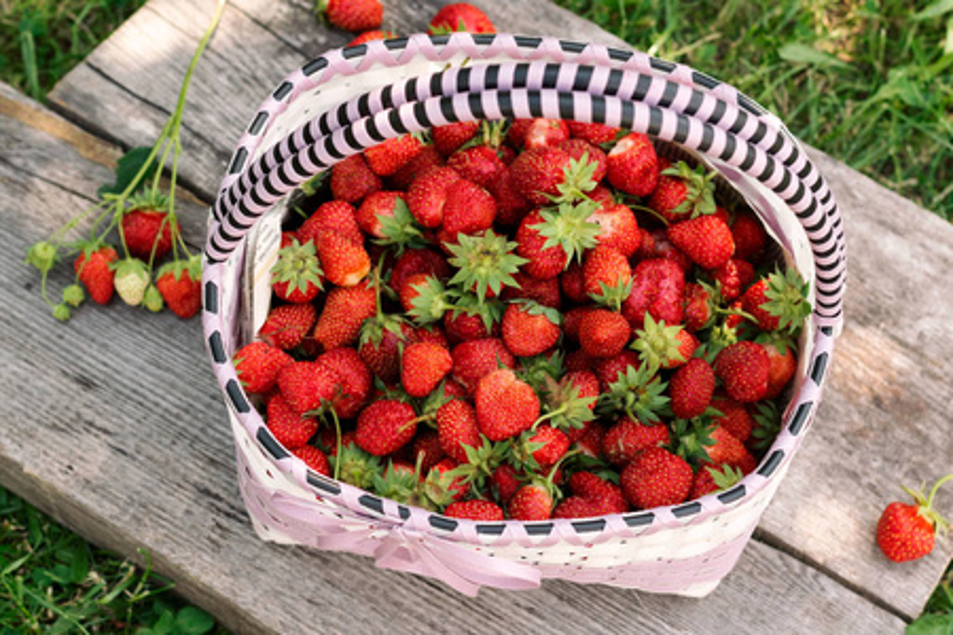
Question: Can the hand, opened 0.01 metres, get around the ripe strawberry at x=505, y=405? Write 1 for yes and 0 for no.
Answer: 0

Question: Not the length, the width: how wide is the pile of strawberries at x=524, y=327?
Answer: The pile of strawberries at x=524, y=327: about 0.263 metres.

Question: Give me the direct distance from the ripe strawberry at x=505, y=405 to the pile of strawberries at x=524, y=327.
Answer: Roughly 0.047 metres in a straight line.

